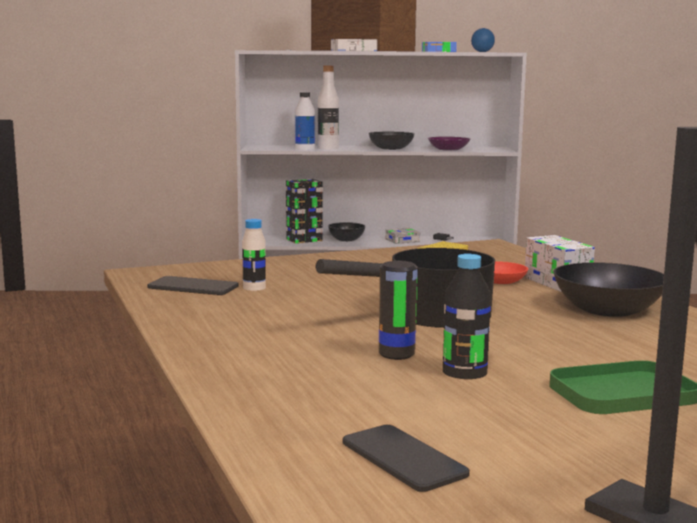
the can located at 397,309 vs the bowl located at 609,278, which is further away
The bowl, it's more distant.
What's the range from the camera to pixel 606,109?
Its depth is about 13.1 feet.
The box located at 552,257 is less than 2 feet from camera, true? (yes/no)
No
